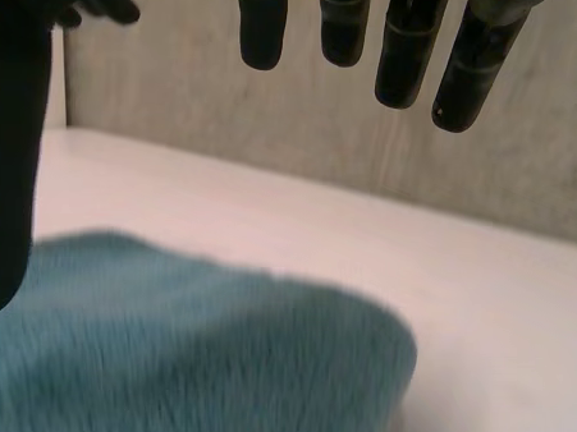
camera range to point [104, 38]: 81.0 cm
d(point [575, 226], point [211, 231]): 39.2 cm
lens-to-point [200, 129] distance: 76.5 cm
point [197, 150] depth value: 77.2 cm
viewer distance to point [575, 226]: 57.1 cm
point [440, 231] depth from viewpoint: 56.9 cm
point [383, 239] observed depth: 53.4 cm
